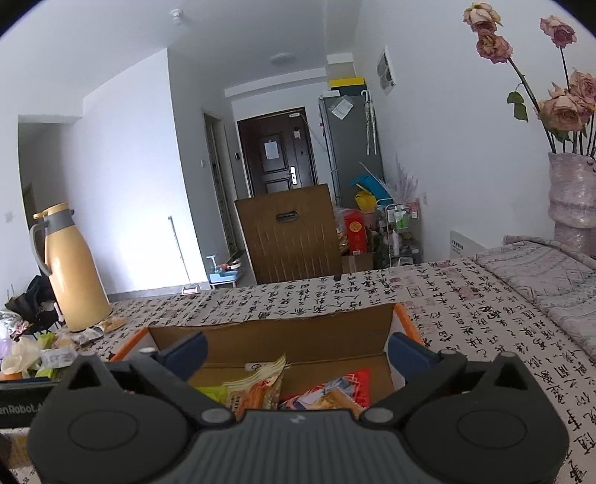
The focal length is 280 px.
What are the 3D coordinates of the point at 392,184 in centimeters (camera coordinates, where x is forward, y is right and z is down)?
(241.7, 87.8, -79.4)

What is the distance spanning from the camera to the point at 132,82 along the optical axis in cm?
208.9

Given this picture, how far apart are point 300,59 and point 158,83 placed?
6.656 ft

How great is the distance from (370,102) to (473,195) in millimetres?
2044

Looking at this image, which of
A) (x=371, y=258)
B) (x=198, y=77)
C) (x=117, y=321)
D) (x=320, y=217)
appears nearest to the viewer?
(x=117, y=321)

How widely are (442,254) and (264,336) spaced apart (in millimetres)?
1492

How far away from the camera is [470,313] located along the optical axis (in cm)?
35.0

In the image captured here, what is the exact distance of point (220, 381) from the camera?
31.3 centimetres

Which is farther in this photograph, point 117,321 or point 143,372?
point 117,321

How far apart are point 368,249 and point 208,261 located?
5.756 feet

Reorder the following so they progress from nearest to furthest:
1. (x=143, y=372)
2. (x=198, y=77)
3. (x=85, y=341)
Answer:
(x=143, y=372), (x=85, y=341), (x=198, y=77)

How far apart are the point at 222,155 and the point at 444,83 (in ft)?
11.071

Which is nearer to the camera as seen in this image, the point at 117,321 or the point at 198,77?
the point at 117,321

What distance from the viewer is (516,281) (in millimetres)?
370

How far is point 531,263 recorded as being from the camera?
40.8cm

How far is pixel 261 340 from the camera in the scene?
320mm

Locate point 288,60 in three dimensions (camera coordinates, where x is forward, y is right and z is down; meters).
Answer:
(3.062, -0.143, -2.907)

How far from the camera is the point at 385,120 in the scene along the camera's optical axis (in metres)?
2.154

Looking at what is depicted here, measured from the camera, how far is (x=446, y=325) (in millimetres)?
337

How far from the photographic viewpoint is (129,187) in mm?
2490

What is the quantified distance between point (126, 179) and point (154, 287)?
1.259 m

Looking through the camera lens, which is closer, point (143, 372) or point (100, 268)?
point (143, 372)

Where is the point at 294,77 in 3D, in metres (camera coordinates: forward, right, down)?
(3.604, -0.073, -3.006)
